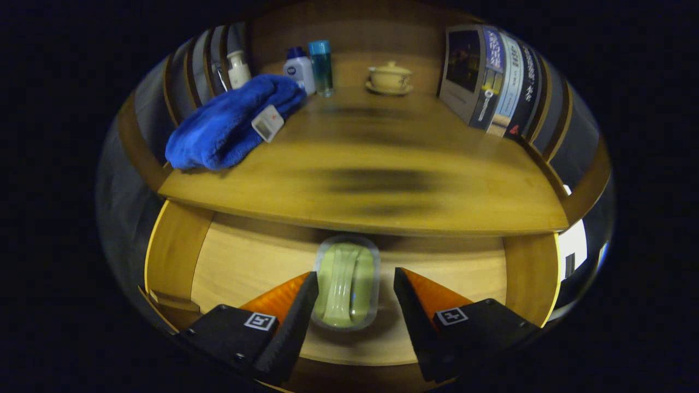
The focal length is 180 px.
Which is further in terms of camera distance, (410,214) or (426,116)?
(426,116)

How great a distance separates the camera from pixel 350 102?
10.01 inches

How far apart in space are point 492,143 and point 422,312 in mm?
245

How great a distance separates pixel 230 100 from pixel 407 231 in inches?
9.08

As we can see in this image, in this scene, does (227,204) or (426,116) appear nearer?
(227,204)

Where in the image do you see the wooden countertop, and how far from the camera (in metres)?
(383, 186), 0.132 metres

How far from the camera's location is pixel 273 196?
0.13 meters

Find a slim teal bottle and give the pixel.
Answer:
(321, 65)

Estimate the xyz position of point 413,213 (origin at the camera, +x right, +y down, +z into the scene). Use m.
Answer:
(0.040, 0.008, 0.116)

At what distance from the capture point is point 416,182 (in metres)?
0.13

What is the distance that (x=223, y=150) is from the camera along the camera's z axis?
133 mm

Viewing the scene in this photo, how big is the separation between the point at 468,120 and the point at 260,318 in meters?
0.33

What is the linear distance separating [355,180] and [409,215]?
5.1 cm

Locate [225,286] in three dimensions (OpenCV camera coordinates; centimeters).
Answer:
(-19.5, 14.4, 18.7)

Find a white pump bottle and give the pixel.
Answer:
(237, 68)

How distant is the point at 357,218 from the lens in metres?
0.12

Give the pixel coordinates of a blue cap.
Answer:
(295,53)

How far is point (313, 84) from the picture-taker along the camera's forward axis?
0.27 meters

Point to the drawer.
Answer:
(240,268)

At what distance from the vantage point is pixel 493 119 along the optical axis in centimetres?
17.3

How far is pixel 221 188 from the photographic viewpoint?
5.49 inches

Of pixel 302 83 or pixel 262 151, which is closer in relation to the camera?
pixel 262 151

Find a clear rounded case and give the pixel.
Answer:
(345, 283)
